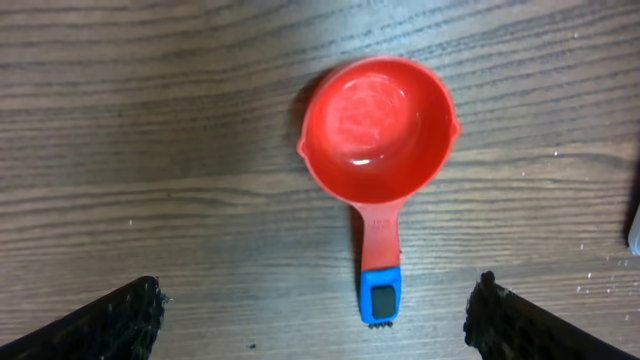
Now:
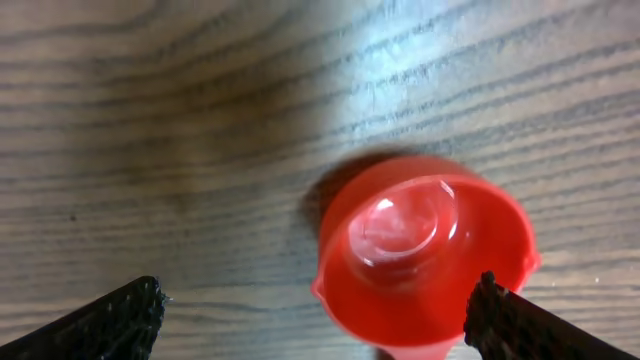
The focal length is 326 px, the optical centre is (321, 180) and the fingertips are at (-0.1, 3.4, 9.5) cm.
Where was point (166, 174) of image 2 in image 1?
[190, 79]
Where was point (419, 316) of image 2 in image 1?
[381, 185]
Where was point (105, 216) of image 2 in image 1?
[144, 114]
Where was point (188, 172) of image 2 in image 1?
[207, 78]
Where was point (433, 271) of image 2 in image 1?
[392, 154]
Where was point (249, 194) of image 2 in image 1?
[252, 96]
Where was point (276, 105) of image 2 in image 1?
[272, 24]
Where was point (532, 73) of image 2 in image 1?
[463, 2]
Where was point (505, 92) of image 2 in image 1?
[442, 16]
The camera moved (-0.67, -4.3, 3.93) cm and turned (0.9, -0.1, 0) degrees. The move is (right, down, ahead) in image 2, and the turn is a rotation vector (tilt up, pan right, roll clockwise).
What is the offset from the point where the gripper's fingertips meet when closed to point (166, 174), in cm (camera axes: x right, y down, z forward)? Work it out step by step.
Same point in image 1: (190, 79)
Lens distortion: small
Without the rotation = (190, 79) rotated by (-0.9, 0.1, 0) degrees = (191, 85)
Parallax in y = 85 - 174 = -89 px
Pixels from centre = 85 - 180 = -95 px
Depth = (focal length * move down - pixels from centre * move ahead) / parallax = (326 * (-4.3) - (-95) * 3.93) / (-89) = (-1401.8 - (-373.35)) / (-89) = -1028.45 / (-89) = 11.6 cm
Right of the camera = (x - centre x) * depth / focal length = (166 - 321) * 11.6 / 326 = -5.5 cm
Down from the camera = (y - centre y) * depth / focal length = (174 - 180) * 11.6 / 326 = -0.2 cm
Offset = (right, down, depth) - fingertips = (-5.5, -0.2, 11.6) - (-0.1, 3.4, 9.5) = (-5.4, -3.6, 2.1) cm
Between the fingers? no
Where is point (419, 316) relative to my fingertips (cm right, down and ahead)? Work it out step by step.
Same point in image 1: (381, 185)
Lens distortion: small
Without the rotation = (381, 185) rotated by (-0.9, 0.1, 0) degrees = (382, 190)
Parallax in y = 190 - 316 = -126 px
Pixels from centre = 190 - 180 = 10 px
Depth = (focal length * move down - pixels from centre * move ahead) / parallax = (326 * (-4.3) - 10 * 3.93) / (-126) = (-1401.8 - 39.3) / (-126) = -1441.1 / (-126) = 11.4 cm
Right of the camera = (x - centre x) * depth / focal length = (419 - 321) * 11.4 / 326 = 3.4 cm
Down from the camera = (y - centre y) * depth / focal length = (316 - 180) * 11.4 / 326 = 4.8 cm
Offset = (right, down, depth) - fingertips = (3.4, 4.8, 11.4) - (-0.1, 3.4, 9.5) = (3.5, 1.4, 1.9) cm
Between the fingers? no
